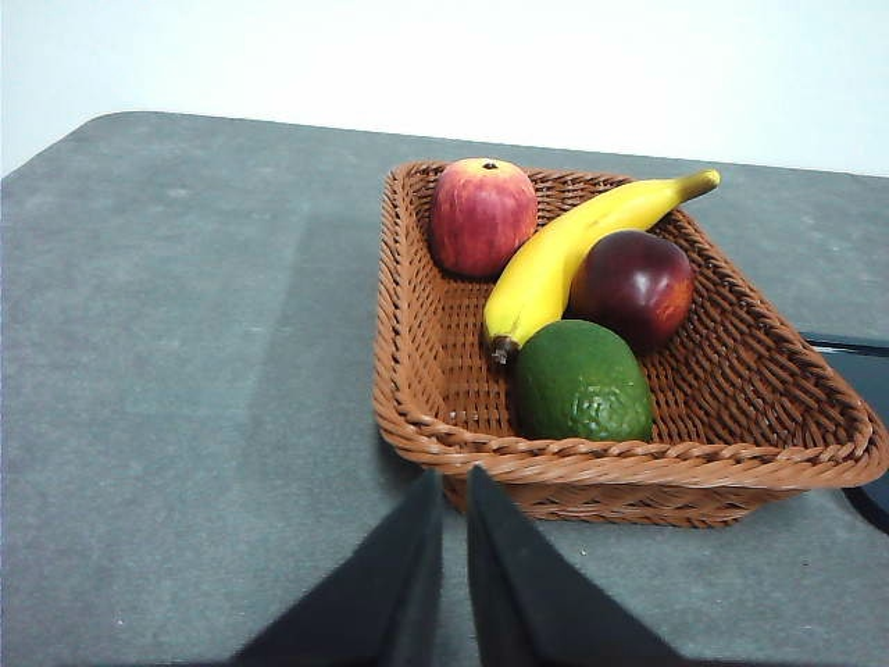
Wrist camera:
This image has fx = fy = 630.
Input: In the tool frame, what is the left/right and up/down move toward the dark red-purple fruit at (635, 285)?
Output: The sideways and vertical offset from the gripper's axis to the dark red-purple fruit at (635, 285) is 9.2 centimetres right and 2.0 centimetres down.
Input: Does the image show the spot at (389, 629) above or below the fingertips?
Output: The spot at (389, 629) appears below the fingertips in the image.
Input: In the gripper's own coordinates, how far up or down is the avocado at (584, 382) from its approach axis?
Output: The up/down offset of the avocado at (584, 382) from the tool axis, in the gripper's own frame, is 3.5 centimetres down.
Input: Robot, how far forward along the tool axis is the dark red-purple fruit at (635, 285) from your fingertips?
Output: Projected onto the approach axis, the distance from the fingertips to the dark red-purple fruit at (635, 285) comes to 21.0 centimetres.
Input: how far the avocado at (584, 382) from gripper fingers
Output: The avocado at (584, 382) is located 13.8 centimetres from the end effector's fingertips.
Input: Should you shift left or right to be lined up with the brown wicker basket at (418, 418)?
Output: To line up with the brown wicker basket at (418, 418), the gripper must shift left.
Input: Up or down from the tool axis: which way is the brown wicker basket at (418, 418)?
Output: For pointing at the brown wicker basket at (418, 418), the required vertical shift in the gripper frame is down.
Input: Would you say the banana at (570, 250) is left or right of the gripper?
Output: In the photo, the banana at (570, 250) is found to the right of the gripper.
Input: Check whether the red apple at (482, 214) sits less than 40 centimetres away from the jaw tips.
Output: Yes
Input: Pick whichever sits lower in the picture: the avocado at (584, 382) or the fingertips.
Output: In the picture, the fingertips appear lower than the avocado at (584, 382).
